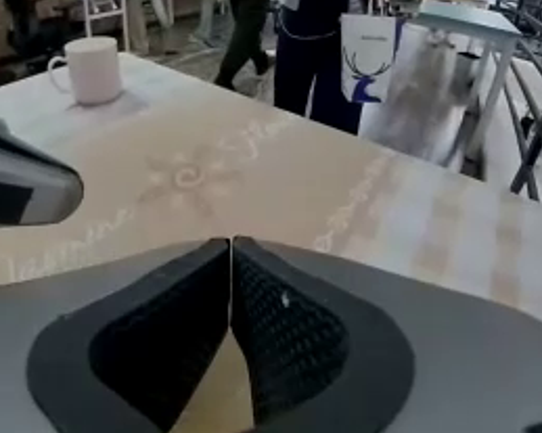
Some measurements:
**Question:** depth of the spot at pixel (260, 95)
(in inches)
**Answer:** It's 81.2 inches away.

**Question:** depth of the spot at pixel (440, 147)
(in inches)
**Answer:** It's 69.6 inches away.

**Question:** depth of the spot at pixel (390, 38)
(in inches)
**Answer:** It's 31.6 inches away.

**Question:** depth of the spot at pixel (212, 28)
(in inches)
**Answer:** It's 109.7 inches away.

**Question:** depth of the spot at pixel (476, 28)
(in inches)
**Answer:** It's 46.3 inches away.

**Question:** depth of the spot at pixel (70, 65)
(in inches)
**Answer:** It's 14.3 inches away.

